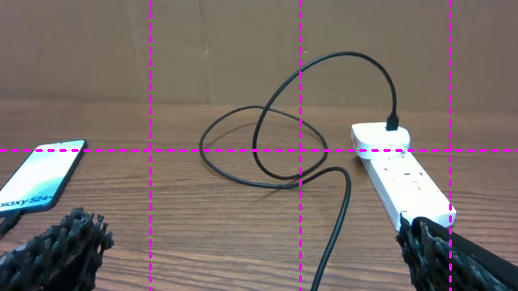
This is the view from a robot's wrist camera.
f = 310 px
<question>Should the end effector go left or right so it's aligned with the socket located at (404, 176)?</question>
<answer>That's right.</answer>
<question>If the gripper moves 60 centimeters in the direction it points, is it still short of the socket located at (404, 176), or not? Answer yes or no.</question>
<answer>No.</answer>
